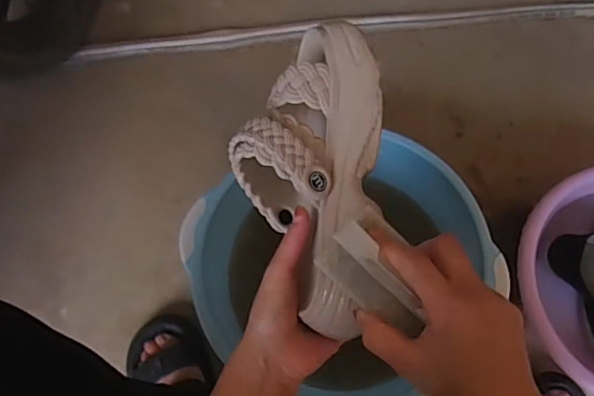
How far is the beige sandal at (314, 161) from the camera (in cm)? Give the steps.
Opposite edges: (332, 22), (324, 336)
Physical size ≈ 25.9 cm
Apparent size = √((332 − 324)² + (336 − 22)²) = 314 px
Focal length ≈ 550 px
Distance = focal length × physical size / apparent size = 550 × 25.9 / 314 = 45.4 cm
